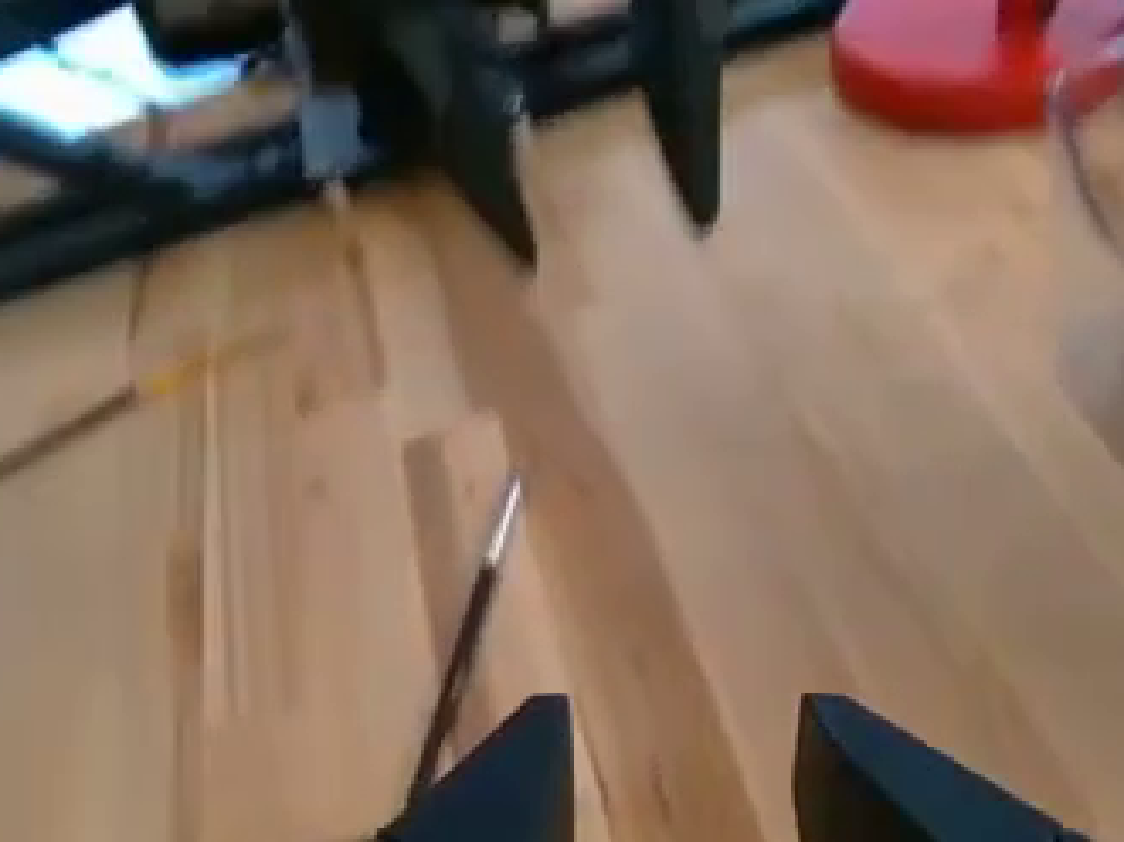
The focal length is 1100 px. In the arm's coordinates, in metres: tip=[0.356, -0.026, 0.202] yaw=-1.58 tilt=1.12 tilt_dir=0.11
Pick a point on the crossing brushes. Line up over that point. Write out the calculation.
Crossing brushes: at (473, 626)
Going straight down, the gripper lands: below the picture
Gap right in the picture ≈ -0.106 m
Gap up in the picture ≈ 0.185 m
Picture right, in the arm's axes = (cos(yaw), sin(yaw)) = (cos(-1.58), sin(-1.58)) = (-0.009, -1.000)
Picture up, in the arm's axes = (-sin(yaw), cos(yaw)) = (1.000, -0.009)
Move = gap right × picture right + gap up × picture up = -0.106 × (-0.009, -1.000) + 0.185 × (1.000, -0.009) = (0.186, 0.104) m
Goal = tip + move = (0.356, -0.026) + (0.186, 0.104) = (0.542, 0.078) m
Length of the move = √(0.186² + 0.104²) = 0.213 m
Lined up before the move (within 0.02 m)? 0.213 ≥ 0.02, so no
